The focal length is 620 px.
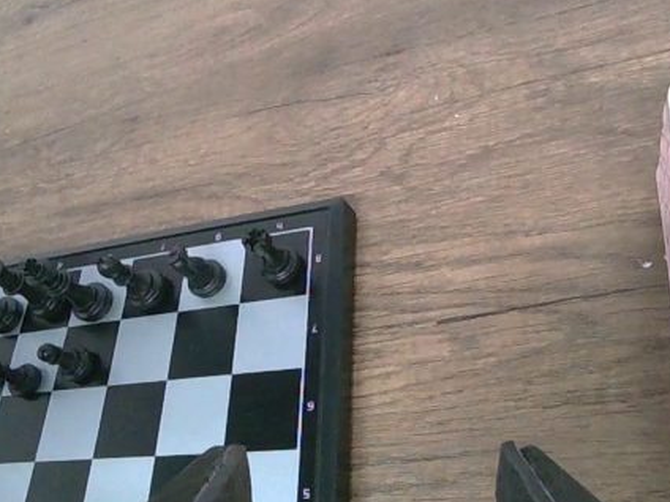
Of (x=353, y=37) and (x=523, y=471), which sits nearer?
(x=523, y=471)

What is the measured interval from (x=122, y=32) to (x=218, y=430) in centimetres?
31.4

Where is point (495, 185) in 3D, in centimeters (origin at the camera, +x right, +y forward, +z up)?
(7.0, 26.8, 2.9)

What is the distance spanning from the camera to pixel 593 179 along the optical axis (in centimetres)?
25.1

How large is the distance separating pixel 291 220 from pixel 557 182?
117mm

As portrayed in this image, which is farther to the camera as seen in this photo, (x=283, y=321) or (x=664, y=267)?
(x=283, y=321)

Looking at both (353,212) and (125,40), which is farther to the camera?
(125,40)

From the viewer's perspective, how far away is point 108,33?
1.464ft

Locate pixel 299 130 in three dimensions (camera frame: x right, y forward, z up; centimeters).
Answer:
(-1.9, 32.9, 6.4)

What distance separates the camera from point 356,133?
31.2 centimetres

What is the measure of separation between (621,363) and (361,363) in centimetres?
10.0

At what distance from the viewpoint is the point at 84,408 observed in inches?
10.86

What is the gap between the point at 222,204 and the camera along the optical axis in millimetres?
325

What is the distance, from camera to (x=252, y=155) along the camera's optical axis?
1.093ft

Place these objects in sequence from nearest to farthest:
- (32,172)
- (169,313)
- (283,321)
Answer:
(283,321), (169,313), (32,172)

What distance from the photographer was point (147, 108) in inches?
15.29

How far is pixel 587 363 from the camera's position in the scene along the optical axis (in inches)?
8.61

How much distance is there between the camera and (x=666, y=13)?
0.899 ft

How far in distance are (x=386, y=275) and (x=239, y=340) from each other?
0.068 m

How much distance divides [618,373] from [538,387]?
0.028m

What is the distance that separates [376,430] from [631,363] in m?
0.097

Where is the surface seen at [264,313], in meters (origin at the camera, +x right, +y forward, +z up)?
(-0.030, 0.262, -0.026)

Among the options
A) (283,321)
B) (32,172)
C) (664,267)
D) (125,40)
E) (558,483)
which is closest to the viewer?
(558,483)
